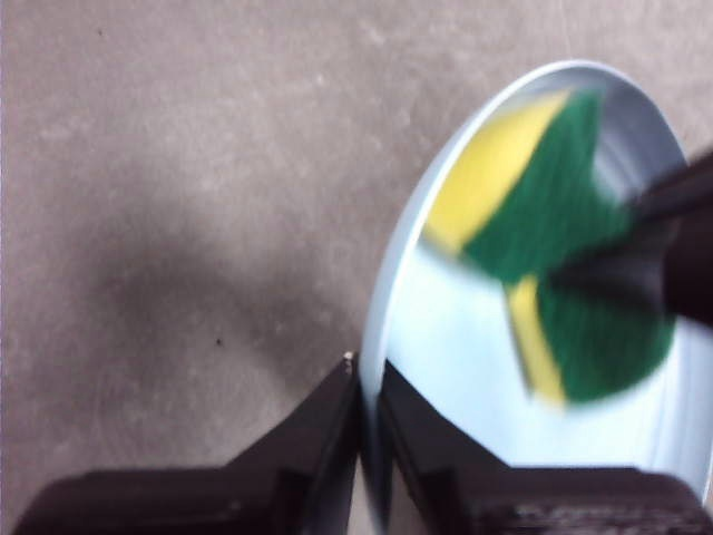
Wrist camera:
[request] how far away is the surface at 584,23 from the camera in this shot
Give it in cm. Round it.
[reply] ~53 centimeters
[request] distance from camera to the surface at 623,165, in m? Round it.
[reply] ~0.21 meters
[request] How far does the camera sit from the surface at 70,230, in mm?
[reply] ~300 millimeters
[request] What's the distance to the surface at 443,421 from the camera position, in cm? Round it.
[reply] ~9 centimeters
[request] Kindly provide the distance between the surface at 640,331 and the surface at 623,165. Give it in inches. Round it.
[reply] ~3 inches
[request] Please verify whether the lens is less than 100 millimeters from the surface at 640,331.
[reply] nope
